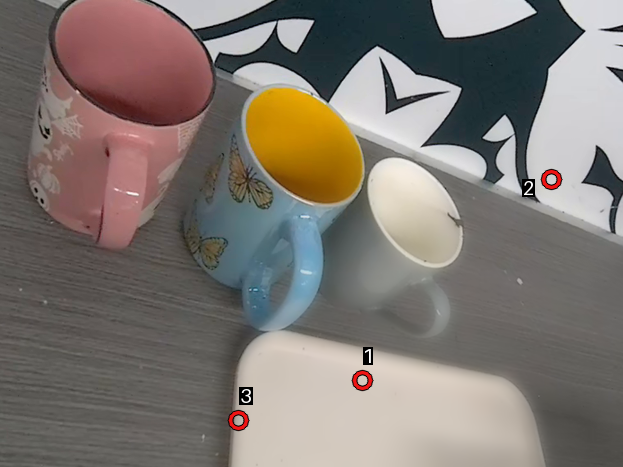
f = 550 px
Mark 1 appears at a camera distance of 0.408 meters.
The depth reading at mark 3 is 0.346 meters.
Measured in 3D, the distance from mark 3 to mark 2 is 0.509 meters.
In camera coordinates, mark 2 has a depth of 0.679 meters.
